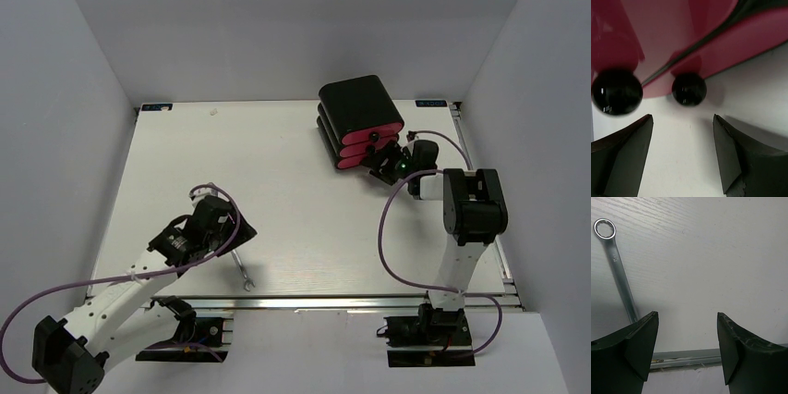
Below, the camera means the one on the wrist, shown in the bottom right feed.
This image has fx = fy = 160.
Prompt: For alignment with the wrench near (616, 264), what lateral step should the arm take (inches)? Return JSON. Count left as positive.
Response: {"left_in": 3.7}

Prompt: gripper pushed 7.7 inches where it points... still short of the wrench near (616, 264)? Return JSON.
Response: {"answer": false}

